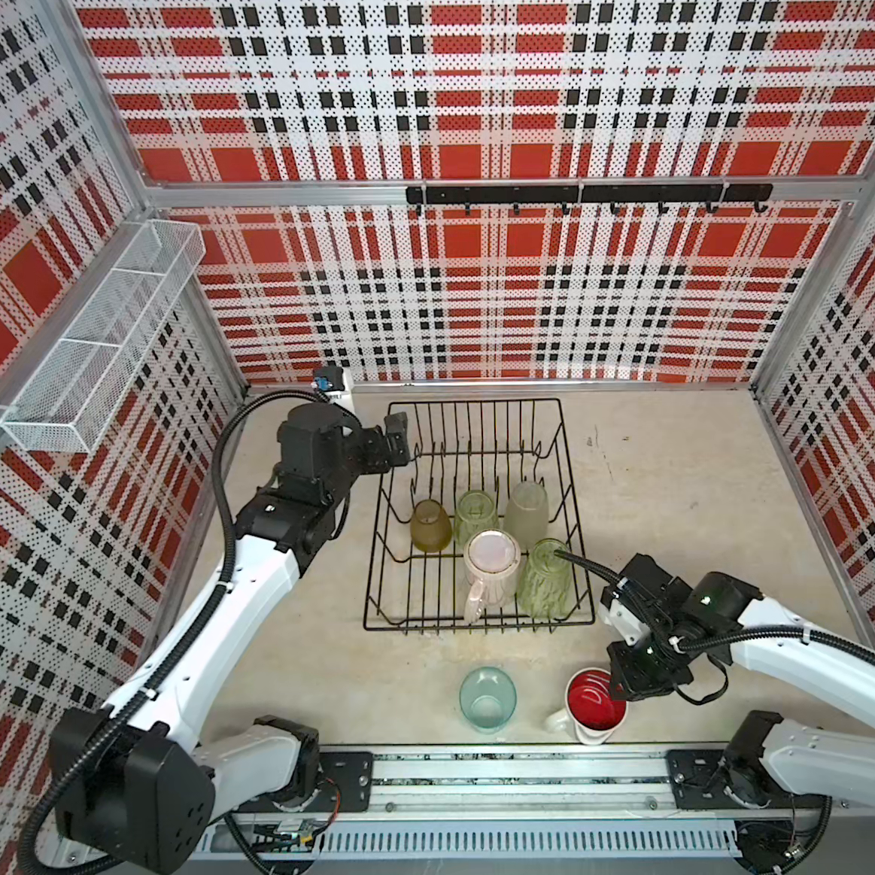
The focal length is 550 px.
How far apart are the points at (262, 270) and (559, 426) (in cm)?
63.3
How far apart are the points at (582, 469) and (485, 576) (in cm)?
36.7
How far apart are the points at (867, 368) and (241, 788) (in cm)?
109.0
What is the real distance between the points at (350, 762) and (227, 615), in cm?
42.1
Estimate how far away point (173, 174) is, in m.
0.906
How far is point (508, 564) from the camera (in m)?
0.803
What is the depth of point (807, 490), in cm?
111.5
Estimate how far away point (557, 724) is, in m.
0.753
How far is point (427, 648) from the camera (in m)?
0.869
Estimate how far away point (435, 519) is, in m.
0.901
